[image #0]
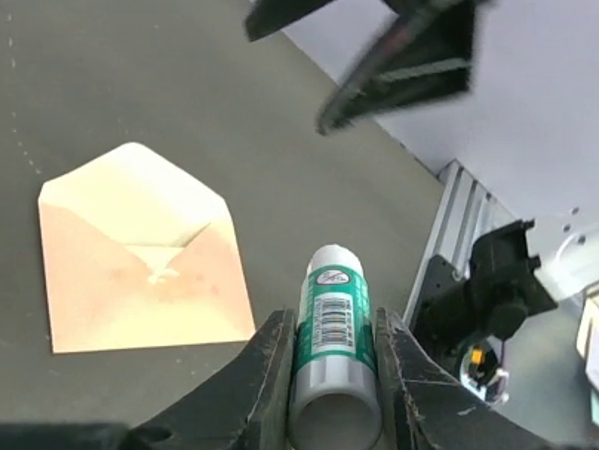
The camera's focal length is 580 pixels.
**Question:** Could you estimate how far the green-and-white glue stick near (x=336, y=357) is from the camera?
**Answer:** 11.7 cm

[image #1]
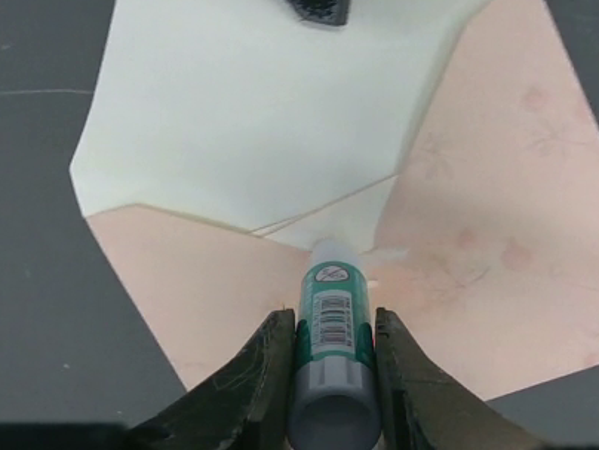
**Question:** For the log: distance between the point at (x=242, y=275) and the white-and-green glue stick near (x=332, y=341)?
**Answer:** 7.5 cm

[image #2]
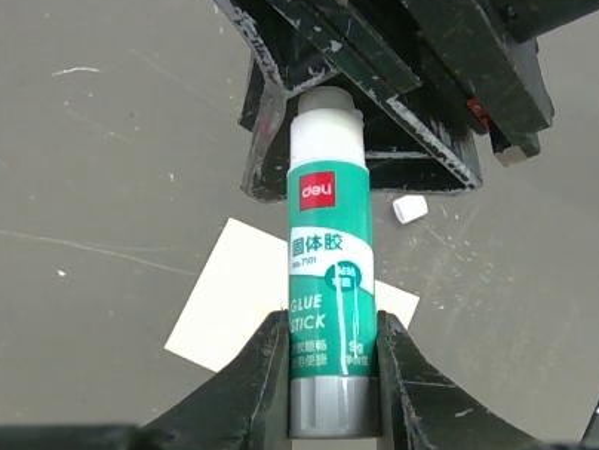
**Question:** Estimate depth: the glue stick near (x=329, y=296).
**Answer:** 12.6 cm

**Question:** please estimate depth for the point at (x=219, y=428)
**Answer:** 7.9 cm

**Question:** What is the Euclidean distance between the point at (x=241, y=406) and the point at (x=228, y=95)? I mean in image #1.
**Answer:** 11.5 cm

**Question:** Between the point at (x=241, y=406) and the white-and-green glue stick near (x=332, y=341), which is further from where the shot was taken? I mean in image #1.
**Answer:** the white-and-green glue stick near (x=332, y=341)

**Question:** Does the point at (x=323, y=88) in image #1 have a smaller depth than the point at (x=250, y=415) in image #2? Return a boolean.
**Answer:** false

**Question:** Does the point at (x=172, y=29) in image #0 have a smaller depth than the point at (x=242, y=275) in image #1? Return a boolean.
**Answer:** false

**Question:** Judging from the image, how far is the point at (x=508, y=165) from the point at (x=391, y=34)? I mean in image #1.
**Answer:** 5.0 cm

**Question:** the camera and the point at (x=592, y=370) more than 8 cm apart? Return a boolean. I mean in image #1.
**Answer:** true

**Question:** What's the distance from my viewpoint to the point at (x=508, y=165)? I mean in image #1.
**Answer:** 16.5 cm

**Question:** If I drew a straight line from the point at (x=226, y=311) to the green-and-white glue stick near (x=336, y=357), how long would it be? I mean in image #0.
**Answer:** 36.8 cm

